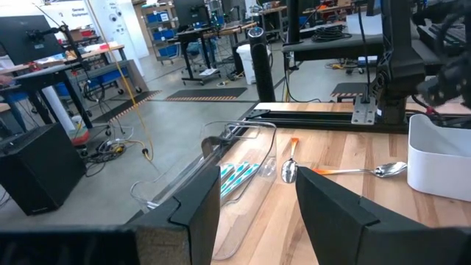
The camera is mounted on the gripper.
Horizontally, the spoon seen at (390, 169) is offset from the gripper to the right.
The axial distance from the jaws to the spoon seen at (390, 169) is 11.3 inches.
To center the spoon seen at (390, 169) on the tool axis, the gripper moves 10.5 inches to the right and 6.0 inches down.
